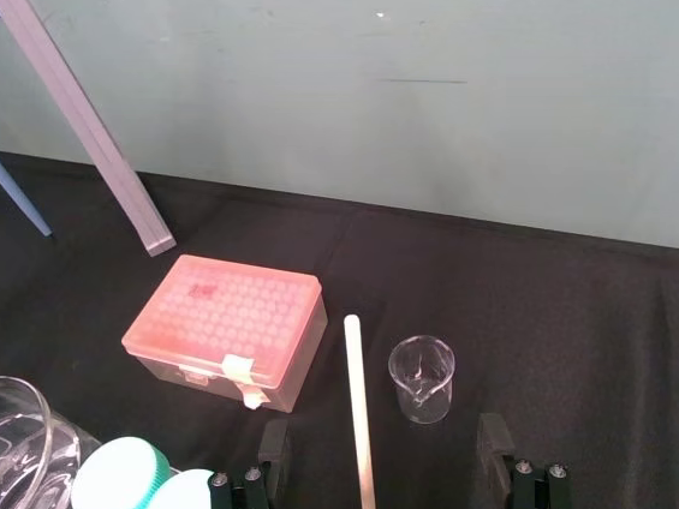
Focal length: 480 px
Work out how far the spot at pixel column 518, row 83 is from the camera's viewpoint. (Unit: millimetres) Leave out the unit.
599

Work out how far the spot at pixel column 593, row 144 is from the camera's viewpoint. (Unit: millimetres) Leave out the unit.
621

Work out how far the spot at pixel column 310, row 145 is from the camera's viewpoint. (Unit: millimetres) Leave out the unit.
809

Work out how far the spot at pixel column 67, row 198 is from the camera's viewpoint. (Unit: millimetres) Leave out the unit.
545

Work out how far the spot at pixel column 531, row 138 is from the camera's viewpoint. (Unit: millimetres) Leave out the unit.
648

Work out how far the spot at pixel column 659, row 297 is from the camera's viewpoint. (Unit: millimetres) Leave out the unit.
339

